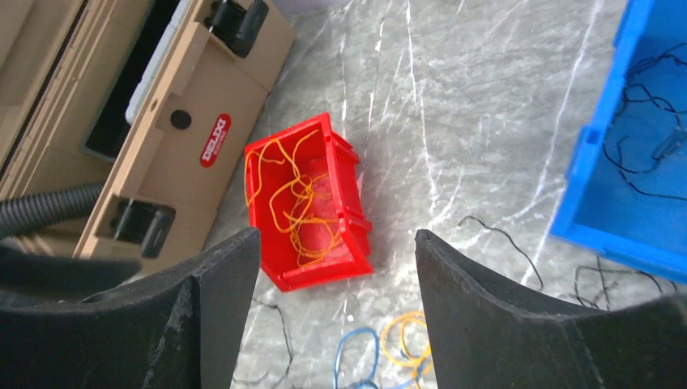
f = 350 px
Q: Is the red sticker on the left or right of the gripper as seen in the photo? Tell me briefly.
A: Left.
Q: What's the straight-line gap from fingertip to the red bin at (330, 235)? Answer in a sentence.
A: I'd put it at 29.2 cm.
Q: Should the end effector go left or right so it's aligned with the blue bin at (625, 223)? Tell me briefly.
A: Confirmed: right.
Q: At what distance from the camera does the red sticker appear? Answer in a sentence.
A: That's 48.2 cm.
